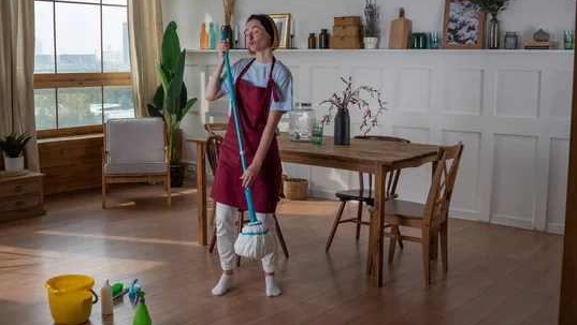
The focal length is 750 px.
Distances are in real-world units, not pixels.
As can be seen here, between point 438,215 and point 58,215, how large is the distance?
330cm

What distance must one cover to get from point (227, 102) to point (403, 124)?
6.71 ft

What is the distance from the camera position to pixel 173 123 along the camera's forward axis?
7.52 metres

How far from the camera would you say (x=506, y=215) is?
5998 mm

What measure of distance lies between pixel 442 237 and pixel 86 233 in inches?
104

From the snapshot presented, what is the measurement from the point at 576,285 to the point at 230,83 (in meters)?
2.27

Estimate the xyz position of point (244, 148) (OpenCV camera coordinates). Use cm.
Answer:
(-24, -8, 405)

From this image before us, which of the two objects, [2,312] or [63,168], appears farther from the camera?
[63,168]

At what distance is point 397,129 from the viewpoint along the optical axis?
6.51m

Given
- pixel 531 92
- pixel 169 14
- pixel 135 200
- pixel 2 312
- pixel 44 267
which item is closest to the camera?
pixel 2 312

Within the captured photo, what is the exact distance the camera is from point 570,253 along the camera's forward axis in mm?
2216

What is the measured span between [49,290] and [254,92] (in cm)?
144

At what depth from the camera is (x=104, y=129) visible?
22.1 ft

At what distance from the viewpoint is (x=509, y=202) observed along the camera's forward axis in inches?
235

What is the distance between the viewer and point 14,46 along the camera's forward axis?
21.1 ft

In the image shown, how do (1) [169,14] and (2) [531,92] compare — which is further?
(1) [169,14]

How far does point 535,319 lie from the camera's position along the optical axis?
3879 mm

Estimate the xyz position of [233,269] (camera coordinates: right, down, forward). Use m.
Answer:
(-0.33, 0.64, 4.49)

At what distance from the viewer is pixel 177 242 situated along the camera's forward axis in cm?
529

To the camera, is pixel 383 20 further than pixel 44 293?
Yes

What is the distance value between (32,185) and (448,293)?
3.56 metres

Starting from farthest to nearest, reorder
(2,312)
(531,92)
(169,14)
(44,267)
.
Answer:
1. (169,14)
2. (531,92)
3. (44,267)
4. (2,312)

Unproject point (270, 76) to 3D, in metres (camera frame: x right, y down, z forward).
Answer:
(-0.10, -0.46, 3.99)
